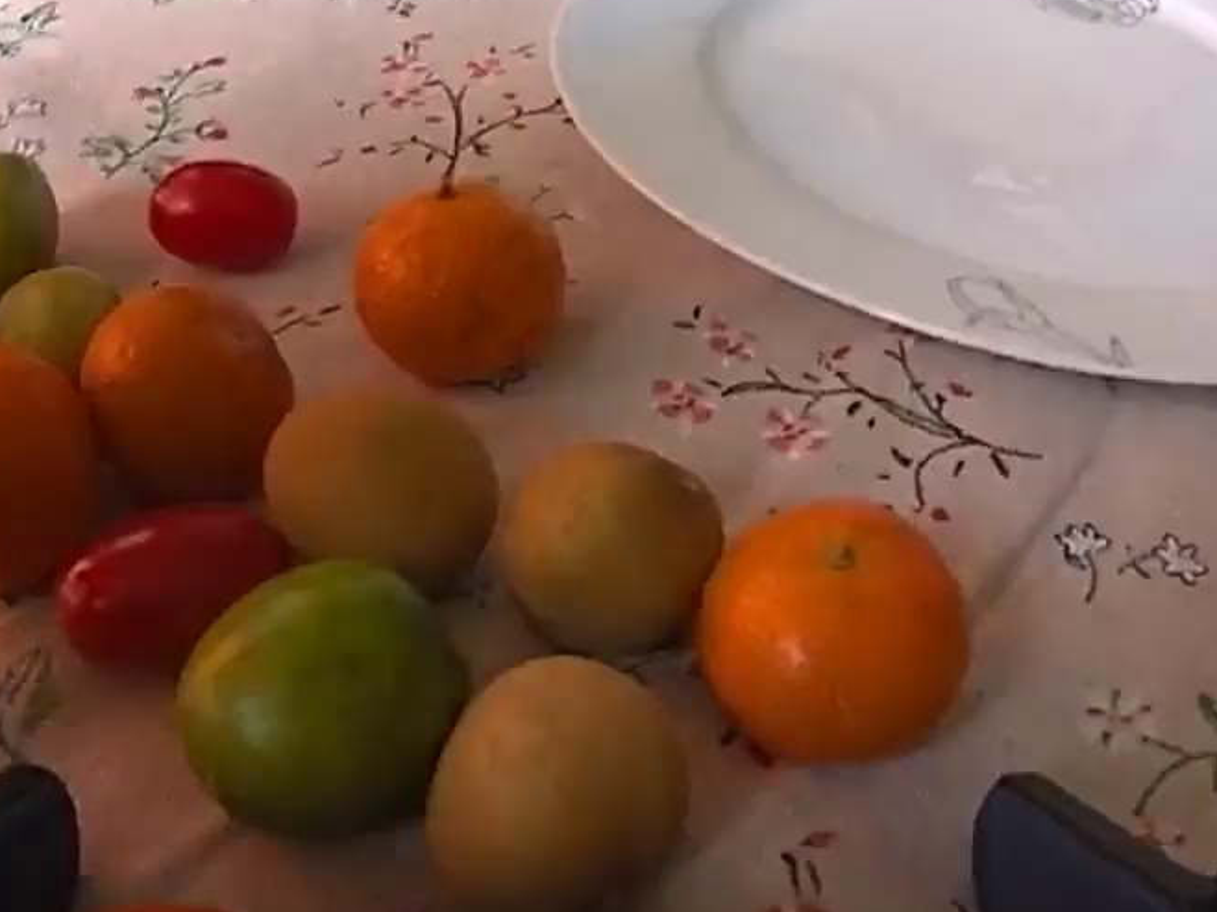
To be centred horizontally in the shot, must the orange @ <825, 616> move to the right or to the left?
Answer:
left
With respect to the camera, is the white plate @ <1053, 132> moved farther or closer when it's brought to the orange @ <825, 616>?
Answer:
closer
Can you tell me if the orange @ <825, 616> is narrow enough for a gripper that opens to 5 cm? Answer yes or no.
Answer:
yes
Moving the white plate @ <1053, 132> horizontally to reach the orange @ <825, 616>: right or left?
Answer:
left
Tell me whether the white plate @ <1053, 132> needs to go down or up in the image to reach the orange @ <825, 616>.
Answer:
down
